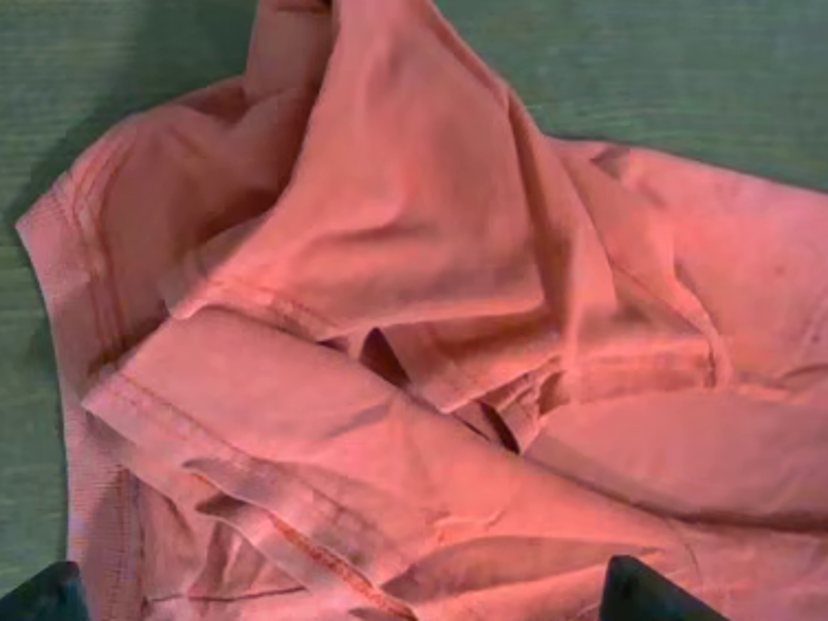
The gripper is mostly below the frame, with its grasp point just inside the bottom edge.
L/R offset from the fingertips to the cloth at (472,353):
right: 4.0 cm
forward gap from fingertips along the approach axis to the cloth at (472,353):
13.9 cm
